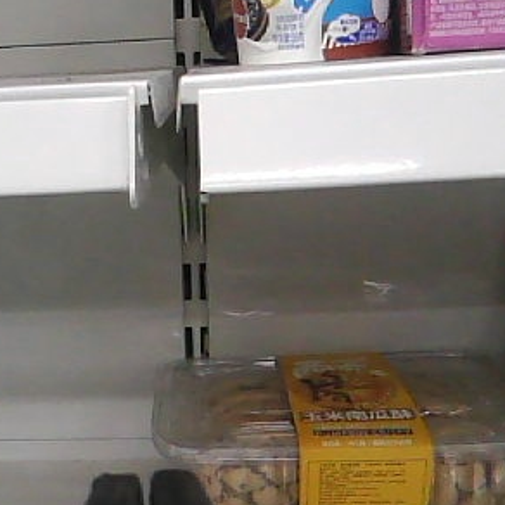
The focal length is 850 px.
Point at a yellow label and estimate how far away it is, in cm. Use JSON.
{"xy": [348, 455], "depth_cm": 48.0}
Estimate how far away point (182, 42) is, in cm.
58.2
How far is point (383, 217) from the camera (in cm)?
59.8
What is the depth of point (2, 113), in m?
0.256
